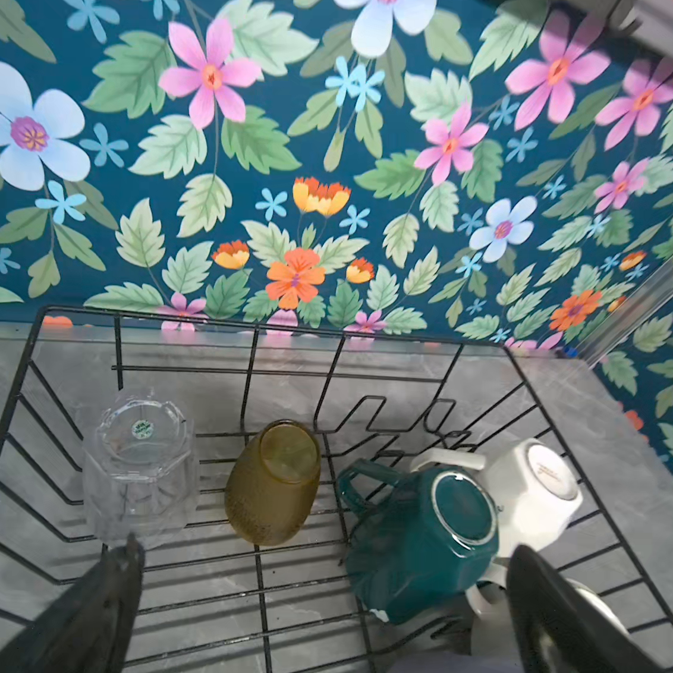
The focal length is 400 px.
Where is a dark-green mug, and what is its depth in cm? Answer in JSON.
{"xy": [425, 537], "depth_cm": 25.2}
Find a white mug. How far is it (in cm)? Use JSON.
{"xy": [524, 477], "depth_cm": 30.0}
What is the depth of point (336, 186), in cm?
41.2
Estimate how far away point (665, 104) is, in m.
0.43
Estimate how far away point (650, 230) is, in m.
0.57
